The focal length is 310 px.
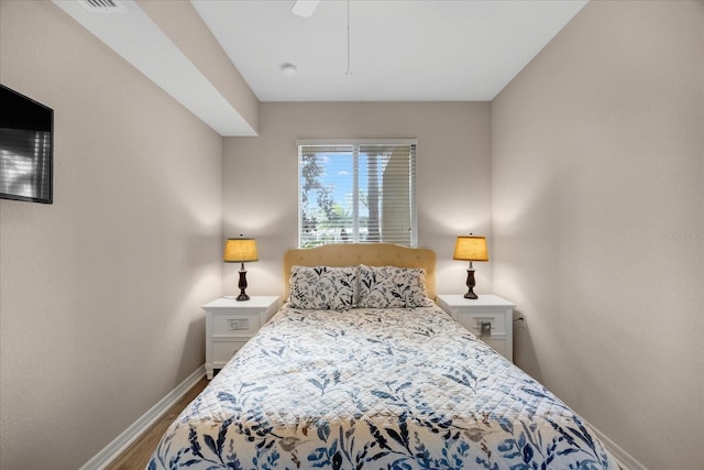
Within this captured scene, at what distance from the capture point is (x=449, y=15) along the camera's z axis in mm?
2053

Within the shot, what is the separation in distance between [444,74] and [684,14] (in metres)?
1.59

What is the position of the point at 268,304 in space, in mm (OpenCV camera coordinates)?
(-775, 647, 2893)

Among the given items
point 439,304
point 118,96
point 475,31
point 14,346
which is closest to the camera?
point 14,346

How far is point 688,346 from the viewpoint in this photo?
1388mm

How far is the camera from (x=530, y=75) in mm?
2578

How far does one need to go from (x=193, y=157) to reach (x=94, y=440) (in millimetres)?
2074

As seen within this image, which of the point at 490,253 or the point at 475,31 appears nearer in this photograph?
the point at 475,31

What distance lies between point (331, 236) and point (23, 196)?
2365 mm

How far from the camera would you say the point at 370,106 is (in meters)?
3.29

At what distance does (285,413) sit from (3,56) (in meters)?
1.78

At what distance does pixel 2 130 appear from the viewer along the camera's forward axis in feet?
3.76

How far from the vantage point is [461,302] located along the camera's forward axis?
2859mm

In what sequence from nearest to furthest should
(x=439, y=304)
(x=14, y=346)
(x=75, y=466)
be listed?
(x=14, y=346), (x=75, y=466), (x=439, y=304)

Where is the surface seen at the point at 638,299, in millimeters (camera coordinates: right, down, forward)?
(1499, 340, 1622)

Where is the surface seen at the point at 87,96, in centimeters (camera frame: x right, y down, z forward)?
(-140, -73, 164)

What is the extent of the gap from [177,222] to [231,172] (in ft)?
3.25

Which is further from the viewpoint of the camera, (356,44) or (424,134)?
(424,134)

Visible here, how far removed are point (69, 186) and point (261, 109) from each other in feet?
6.88

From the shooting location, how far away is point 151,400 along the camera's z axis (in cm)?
213

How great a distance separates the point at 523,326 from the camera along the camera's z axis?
8.91 feet

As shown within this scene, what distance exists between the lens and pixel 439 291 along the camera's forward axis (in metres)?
3.27

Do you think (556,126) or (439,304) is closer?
(556,126)
